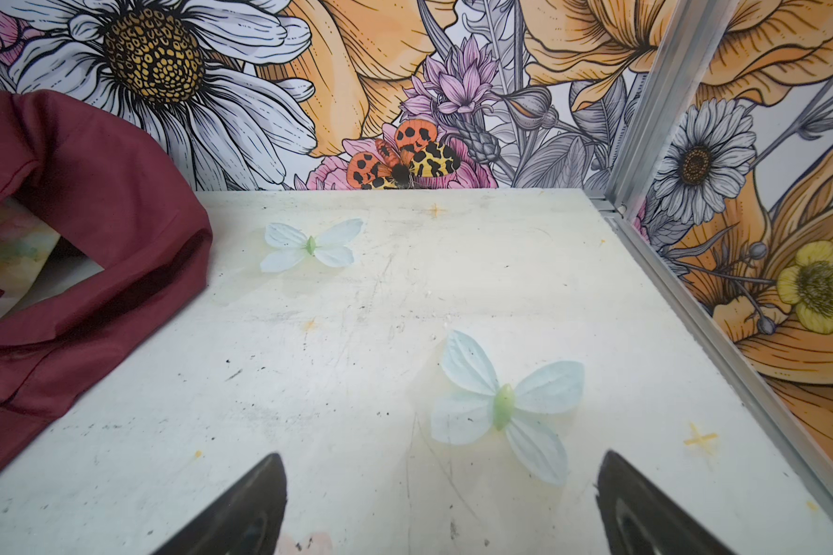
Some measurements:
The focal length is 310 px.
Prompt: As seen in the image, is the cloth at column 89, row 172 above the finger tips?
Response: Yes.

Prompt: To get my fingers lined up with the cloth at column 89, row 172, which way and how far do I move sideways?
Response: It's 12.1 in left.

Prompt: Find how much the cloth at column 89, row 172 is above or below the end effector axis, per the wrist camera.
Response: 2.0 in up.

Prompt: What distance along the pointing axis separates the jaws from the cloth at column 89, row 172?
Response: Roughly 9.2 in ahead of the tips.

